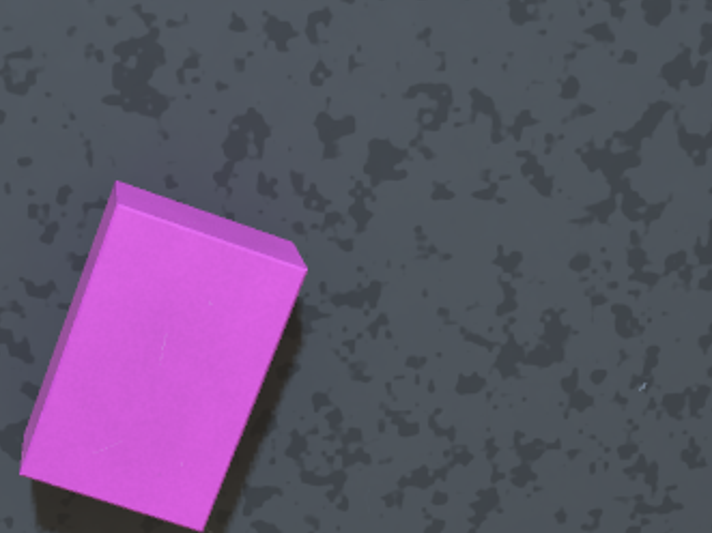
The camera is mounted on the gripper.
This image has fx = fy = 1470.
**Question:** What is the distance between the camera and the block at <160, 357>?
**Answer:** Depth: 25.0 centimetres.

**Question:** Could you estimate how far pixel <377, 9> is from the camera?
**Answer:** The depth is 26.3 centimetres.

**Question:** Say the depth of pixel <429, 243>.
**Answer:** I'd say 27.6 centimetres.

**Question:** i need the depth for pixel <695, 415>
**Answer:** Somewhere near 29.4 centimetres.

